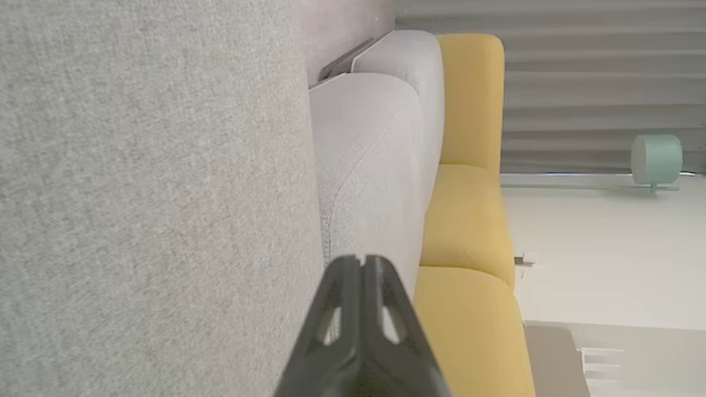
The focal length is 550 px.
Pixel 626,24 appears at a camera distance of 348 centimeters.
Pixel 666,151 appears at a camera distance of 326 centimeters.
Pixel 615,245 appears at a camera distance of 235 centimeters.
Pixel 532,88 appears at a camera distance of 368 centimeters.
